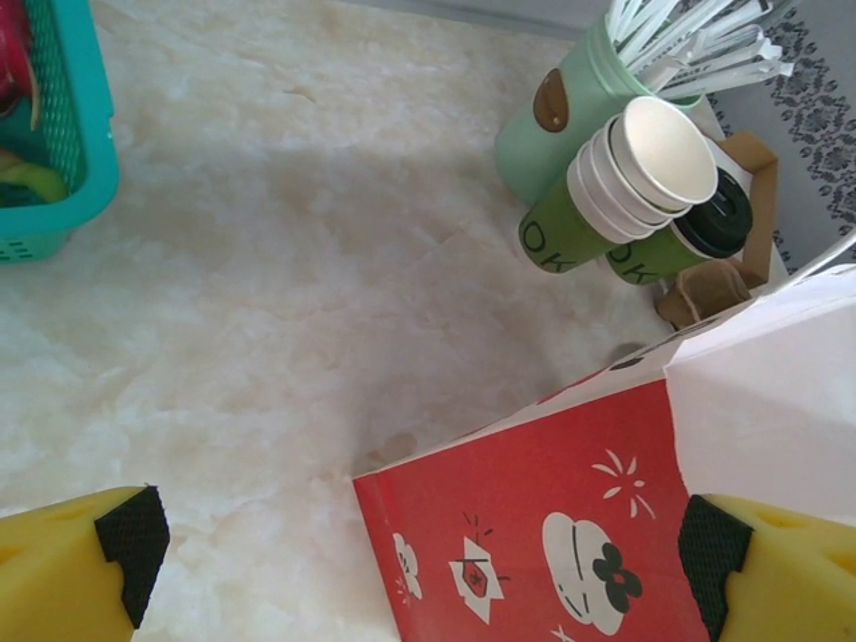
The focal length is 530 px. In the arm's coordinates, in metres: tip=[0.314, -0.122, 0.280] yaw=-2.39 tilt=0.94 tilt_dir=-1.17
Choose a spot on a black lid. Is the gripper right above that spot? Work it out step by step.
Black lid: at (717, 226)
Going straight down, the gripper lands at: (234, 540)
Gap right in the picture ≈ 0.324 m
Gap up in the picture ≈ 0.237 m
Picture right, in the arm's axes = (cos(yaw), sin(yaw)) = (cos(-2.39), sin(-2.39)) = (-0.731, -0.683)
Picture up, in the arm's axes = (-sin(yaw), cos(yaw)) = (0.683, -0.731)
Move = gap right × picture right + gap up × picture up = 0.324 × (-0.731, -0.683) + 0.237 × (0.683, -0.731) = (-0.075, -0.395) m
New position = tip + move = (0.314, -0.122) + (-0.075, -0.395) = (0.239, -0.517) m
Length of the move = √((-0.075)² + (-0.395)²) = 0.402 m
Lined up (within 0.02 m)? 0.402 ≥ 0.02, so no
